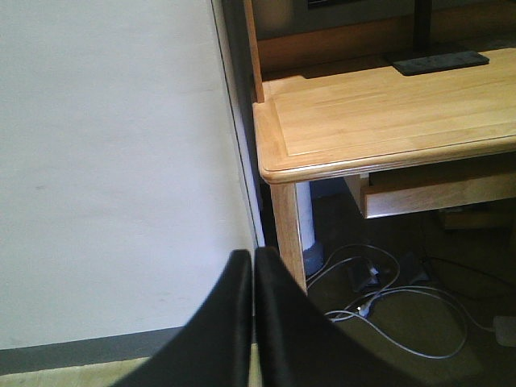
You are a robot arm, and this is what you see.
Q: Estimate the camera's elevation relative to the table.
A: roughly 28.5 centimeters
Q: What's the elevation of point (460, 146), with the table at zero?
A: roughly 0.0 centimeters
